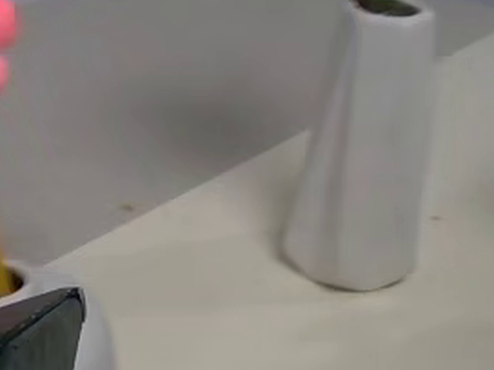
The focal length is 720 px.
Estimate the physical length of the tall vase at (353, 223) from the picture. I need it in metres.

Around 0.136 m long.

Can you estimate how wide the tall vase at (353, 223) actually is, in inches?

Something like 2.3 in.

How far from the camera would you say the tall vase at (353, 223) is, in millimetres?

Roughly 357 mm from the viewpoint.

